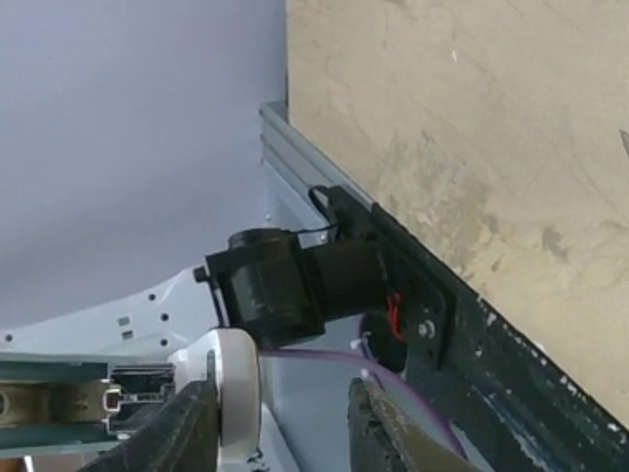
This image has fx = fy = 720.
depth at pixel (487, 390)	0.488 metres
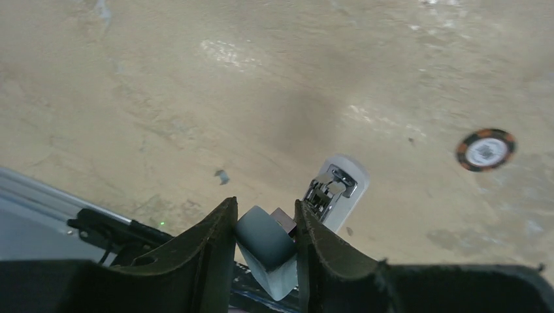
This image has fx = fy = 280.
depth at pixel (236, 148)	0.267 metres
